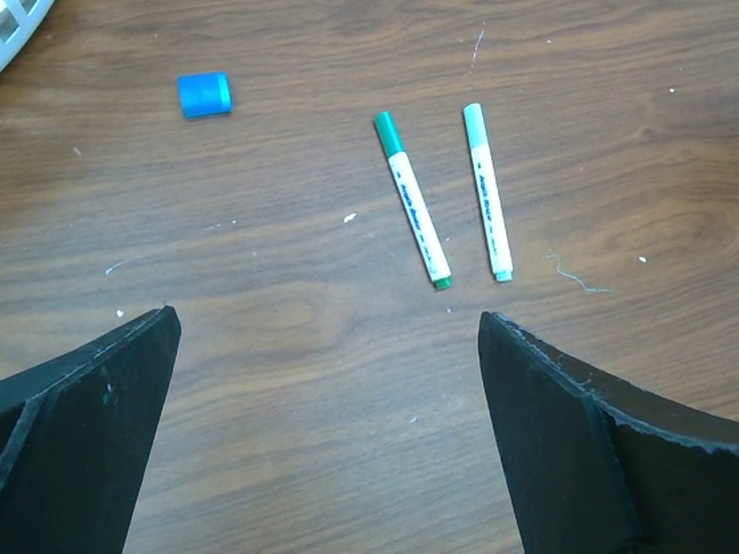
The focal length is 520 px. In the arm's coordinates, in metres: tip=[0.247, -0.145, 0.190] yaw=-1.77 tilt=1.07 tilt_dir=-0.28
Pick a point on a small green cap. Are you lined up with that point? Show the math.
Small green cap: at (386, 128)
Going straight down, the gripper lands at: (295, 340)
Offset right in the image ~ 0.055 m
Offset up in the image ~ 0.138 m
Image right, in the arm's axes = (cos(yaw), sin(yaw)) = (cos(-1.77), sin(-1.77)) = (-0.198, -0.980)
Image up, in the arm's axes = (-sin(yaw), cos(yaw)) = (0.980, -0.198)
Move = offset right * image right + offset up * image up = 0.055 * (-0.198, -0.980) + 0.138 * (0.980, -0.198) = (0.124, -0.081) m
Goal = tip + move = (0.247, -0.145) + (0.124, -0.081) = (0.371, -0.226) m
Length of the move = sqrt(0.124**2 + (-0.081)**2) = 0.148 m
Lined up (within 0.02 m)? 0.148 >= 0.02, so no
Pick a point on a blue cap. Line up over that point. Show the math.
Blue cap: at (205, 93)
Going straight down, the gripper lands at: (295, 340)
Offset right in the image ~ -0.062 m
Offset up in the image ~ 0.149 m
Image right, in the arm's axes = (cos(yaw), sin(yaw)) = (cos(-1.77), sin(-1.77)) = (-0.198, -0.980)
Image up, in the arm's axes = (-sin(yaw), cos(yaw)) = (0.980, -0.198)
Move = offset right * image right + offset up * image up = -0.062 * (-0.198, -0.980) + 0.149 * (0.980, -0.198) = (0.158, 0.031) m
Goal = tip + move = (0.247, -0.145) + (0.158, 0.031) = (0.405, -0.114) m
Length of the move = sqrt(0.158**2 + 0.031**2) = 0.161 m
Lined up already (within 0.02 m)? 0.161 >= 0.02, so no
